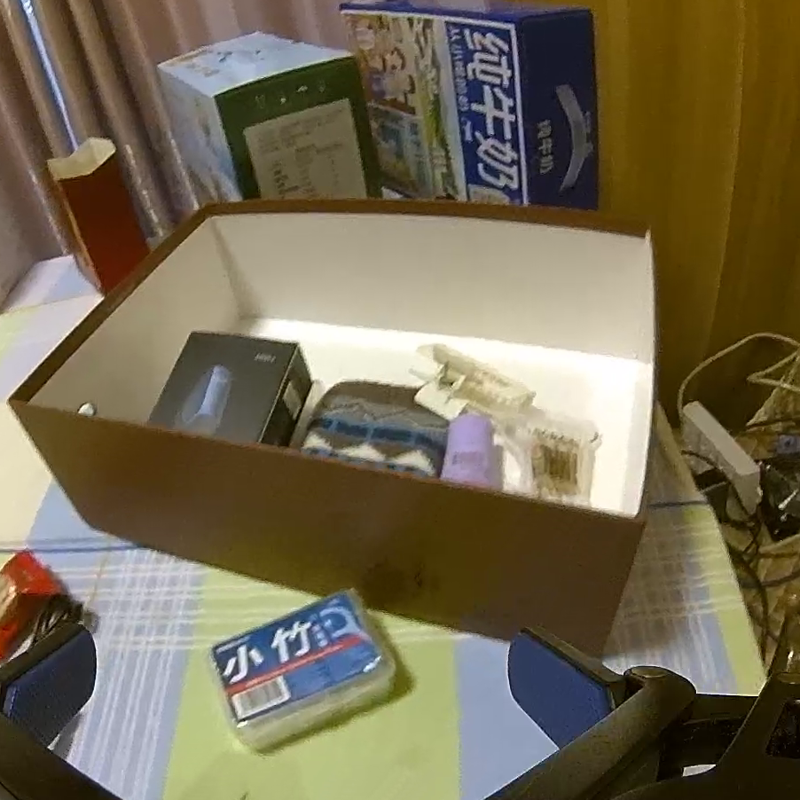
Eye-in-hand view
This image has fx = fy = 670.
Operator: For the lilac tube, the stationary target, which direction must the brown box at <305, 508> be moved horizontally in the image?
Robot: right
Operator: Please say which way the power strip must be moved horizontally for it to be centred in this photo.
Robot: left
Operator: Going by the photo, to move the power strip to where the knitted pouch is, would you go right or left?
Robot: left
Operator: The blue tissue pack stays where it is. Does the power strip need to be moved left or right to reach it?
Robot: left
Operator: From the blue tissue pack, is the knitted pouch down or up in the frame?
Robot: up
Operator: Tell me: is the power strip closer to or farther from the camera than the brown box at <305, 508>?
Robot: farther
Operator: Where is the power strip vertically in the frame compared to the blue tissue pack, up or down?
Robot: up
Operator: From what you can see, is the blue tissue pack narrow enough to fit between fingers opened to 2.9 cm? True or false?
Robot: false
